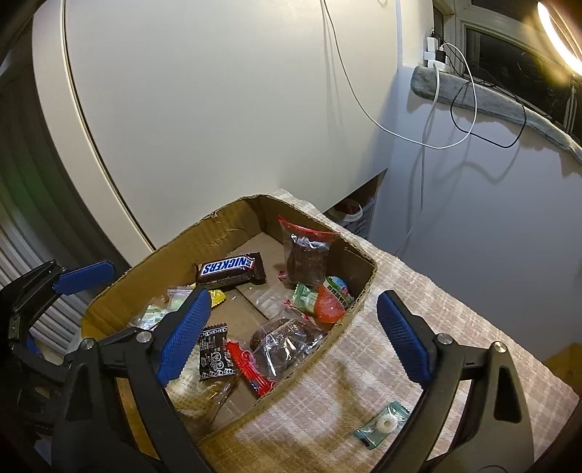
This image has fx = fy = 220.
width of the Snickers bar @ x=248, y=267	1 in
